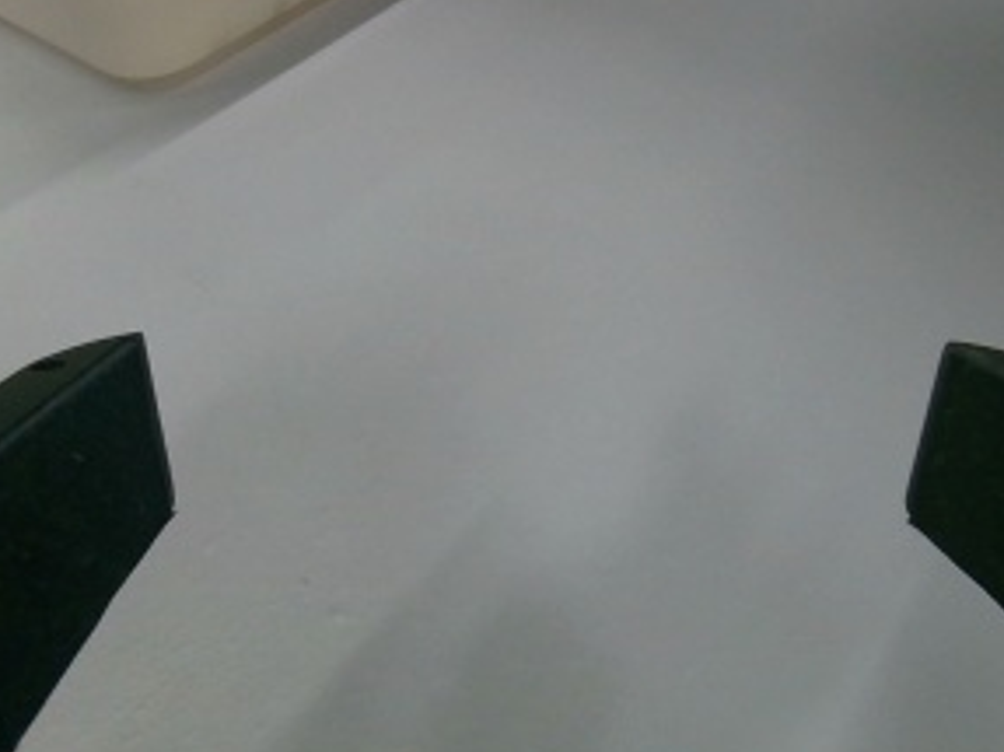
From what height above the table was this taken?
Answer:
about 13.6 cm
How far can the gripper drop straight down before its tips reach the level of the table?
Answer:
about 4.6 cm
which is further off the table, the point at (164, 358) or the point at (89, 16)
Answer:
the point at (89, 16)
